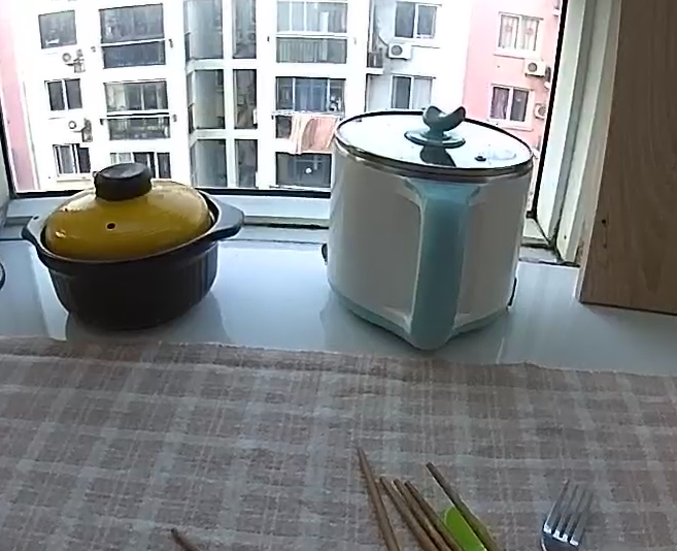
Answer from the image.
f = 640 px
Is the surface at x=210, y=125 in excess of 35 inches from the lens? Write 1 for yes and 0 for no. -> 0
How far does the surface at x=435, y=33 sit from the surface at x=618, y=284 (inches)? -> 12 inches
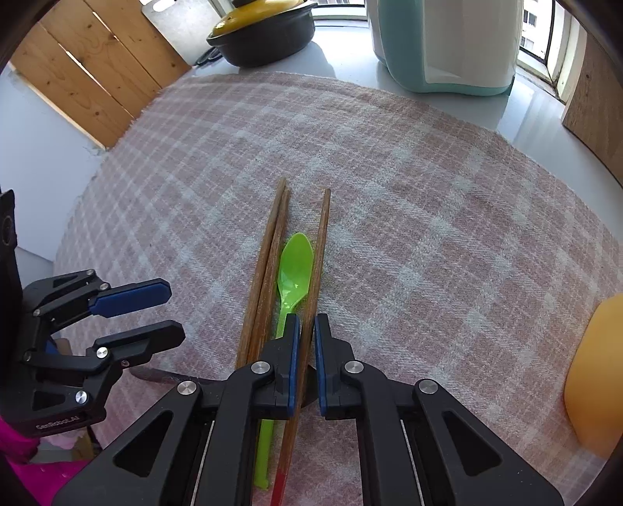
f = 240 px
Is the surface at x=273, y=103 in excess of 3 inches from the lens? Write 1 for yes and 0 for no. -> 1
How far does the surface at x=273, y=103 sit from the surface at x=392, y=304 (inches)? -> 9 inches
